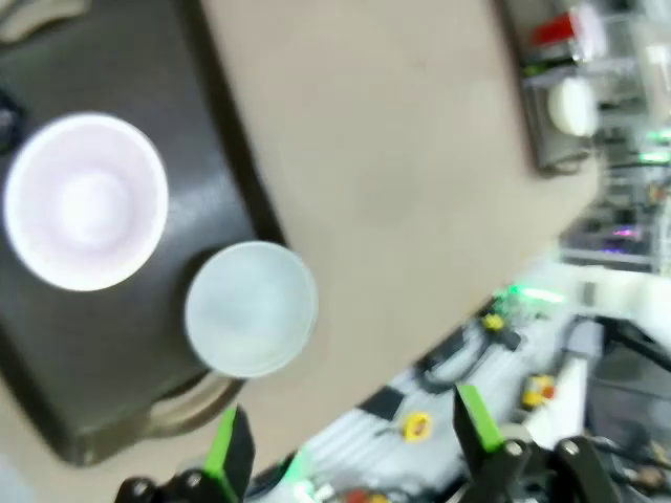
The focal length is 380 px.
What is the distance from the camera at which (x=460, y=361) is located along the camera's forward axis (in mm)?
850

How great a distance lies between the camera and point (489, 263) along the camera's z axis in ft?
1.965

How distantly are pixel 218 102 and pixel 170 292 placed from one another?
18.1 centimetres

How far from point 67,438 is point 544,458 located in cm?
37.1

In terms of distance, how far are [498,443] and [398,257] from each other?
0.405 metres

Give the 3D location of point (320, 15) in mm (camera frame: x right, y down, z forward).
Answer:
(-8, -283, 377)

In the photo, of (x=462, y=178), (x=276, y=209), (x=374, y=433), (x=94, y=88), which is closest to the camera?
(x=94, y=88)

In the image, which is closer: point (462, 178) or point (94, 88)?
point (94, 88)

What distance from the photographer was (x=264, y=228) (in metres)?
0.364

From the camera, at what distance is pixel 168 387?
330 mm

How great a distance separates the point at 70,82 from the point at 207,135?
137 millimetres

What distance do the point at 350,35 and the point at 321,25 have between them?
0.041 meters

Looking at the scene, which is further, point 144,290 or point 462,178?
point 462,178

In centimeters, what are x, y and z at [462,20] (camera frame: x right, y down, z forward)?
(21.1, -37.2, 48.4)

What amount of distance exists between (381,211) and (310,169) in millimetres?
110

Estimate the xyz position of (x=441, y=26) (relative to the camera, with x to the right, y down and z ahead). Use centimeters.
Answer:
(16.6, -33.9, 46.4)

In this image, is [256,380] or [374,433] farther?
[374,433]

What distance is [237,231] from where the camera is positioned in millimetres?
354

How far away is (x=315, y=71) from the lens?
15.22 inches

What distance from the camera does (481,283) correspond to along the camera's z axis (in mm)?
595

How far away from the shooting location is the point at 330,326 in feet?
1.431

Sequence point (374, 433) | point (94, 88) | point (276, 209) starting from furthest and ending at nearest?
point (374, 433)
point (276, 209)
point (94, 88)

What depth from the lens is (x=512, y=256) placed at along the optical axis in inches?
25.06
